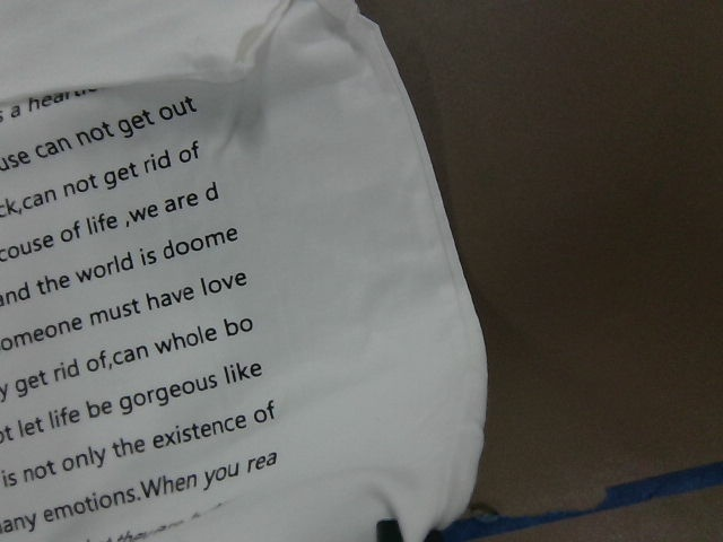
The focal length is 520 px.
The spot at column 83, row 102 has a depth from the camera of 25.0 centimetres.
The spot at column 245, row 346 has a depth from the camera of 24.3 centimetres.
The spot at column 83, row 102 and the spot at column 287, row 110 sit about 9.9 centimetres from each other.
From where the picture was taken, the spot at column 563, row 174 is about 24.6 centimetres away.
The depth at the spot at column 520, row 158 is 24.9 centimetres.
